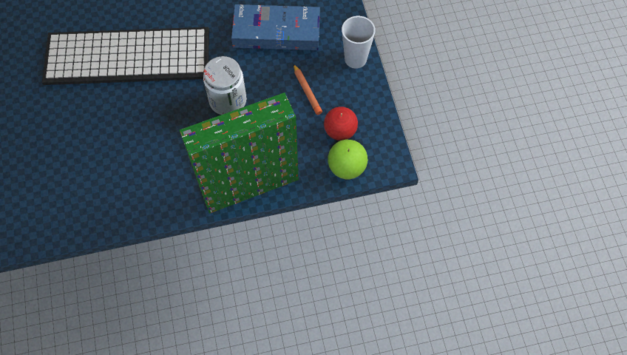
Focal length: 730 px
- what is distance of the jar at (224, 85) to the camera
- 1.46 m
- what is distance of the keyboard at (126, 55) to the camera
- 1.61 m
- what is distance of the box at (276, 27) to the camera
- 1.61 m
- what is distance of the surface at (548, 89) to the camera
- 2.29 m
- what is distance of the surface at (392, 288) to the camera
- 2.03 m
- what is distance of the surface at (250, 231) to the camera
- 2.10 m
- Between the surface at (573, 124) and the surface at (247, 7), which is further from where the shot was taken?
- the surface at (573, 124)
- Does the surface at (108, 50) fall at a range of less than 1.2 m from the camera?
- no
